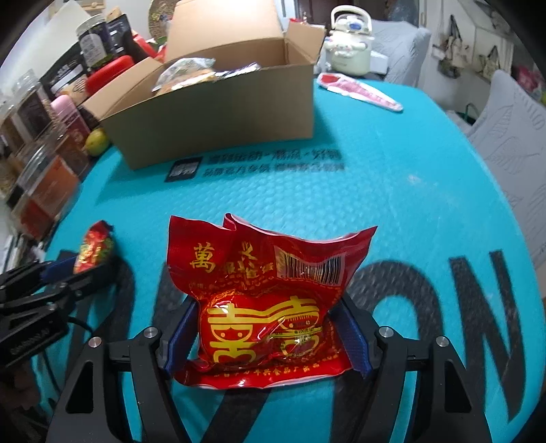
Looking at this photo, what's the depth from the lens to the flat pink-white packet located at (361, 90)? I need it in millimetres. The flat pink-white packet located at (361, 90) sits about 247 mm away.
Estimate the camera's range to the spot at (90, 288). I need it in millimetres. It's roughly 122 mm from the lens.
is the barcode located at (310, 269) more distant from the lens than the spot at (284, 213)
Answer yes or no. no
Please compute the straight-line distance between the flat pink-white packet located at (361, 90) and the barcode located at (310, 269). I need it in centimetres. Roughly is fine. roughly 32 cm
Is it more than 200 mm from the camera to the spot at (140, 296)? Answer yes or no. no
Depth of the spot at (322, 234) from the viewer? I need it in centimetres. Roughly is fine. The depth is 14 cm.
